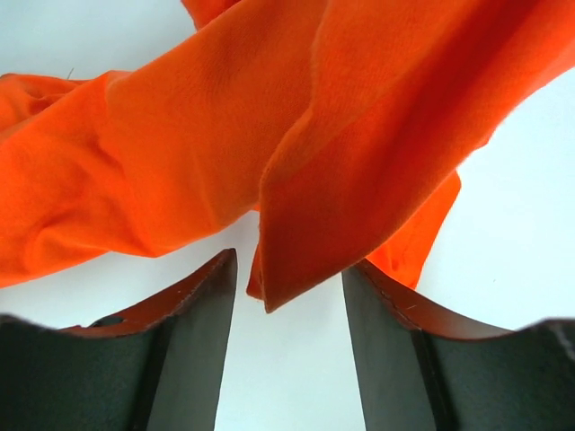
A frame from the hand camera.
Give me the range from the camera to the surface at <188, 342>.
3.2 in
Could you tell me how far apart the surface at <547, 254> and the surface at <446, 295> really are?
4.2 in
Determine the distance from the surface at <306, 368> to the surface at <248, 228>.
4.4 in
what's the real distance the surface at <309, 339> to the surface at <546, 265>
8.6 in
Is the surface at <546, 265> less than 30 in away from where the picture was taken?
yep
